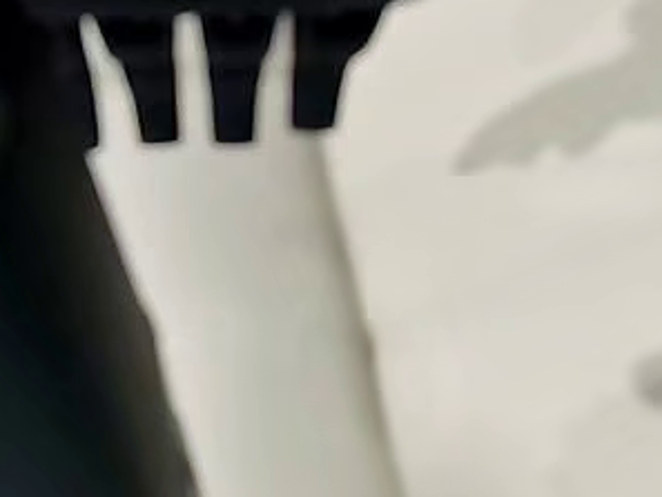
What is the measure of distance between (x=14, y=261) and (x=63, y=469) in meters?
0.023

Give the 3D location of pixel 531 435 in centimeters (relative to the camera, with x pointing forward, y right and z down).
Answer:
(32.0, 8.4, 7.8)

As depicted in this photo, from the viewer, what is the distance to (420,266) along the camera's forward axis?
371 millimetres

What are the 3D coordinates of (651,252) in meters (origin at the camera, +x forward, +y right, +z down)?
(0.265, 0.113, 0.000)

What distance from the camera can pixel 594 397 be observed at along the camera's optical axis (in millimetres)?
292

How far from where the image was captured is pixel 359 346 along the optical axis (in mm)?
382

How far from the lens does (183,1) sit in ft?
0.221

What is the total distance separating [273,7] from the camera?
74 mm

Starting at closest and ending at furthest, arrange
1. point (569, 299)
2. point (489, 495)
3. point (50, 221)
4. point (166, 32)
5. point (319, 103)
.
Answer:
point (50, 221) → point (166, 32) → point (319, 103) → point (569, 299) → point (489, 495)

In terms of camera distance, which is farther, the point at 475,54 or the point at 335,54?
the point at 475,54

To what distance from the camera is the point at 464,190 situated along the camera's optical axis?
339 millimetres

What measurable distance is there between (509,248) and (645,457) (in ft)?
0.303

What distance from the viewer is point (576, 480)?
0.303 m

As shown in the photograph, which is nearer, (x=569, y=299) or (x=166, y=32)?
(x=166, y=32)

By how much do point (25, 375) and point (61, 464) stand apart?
11 millimetres

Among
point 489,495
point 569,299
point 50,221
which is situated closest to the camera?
point 50,221

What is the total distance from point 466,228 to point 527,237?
1.41 inches

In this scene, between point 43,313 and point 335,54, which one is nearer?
point 43,313

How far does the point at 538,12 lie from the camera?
292 mm

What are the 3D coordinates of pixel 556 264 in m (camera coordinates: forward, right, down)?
(0.299, 0.091, 0.005)

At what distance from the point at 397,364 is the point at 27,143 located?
1.139 ft

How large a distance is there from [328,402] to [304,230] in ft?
0.312

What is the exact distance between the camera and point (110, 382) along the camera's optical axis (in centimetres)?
6.6
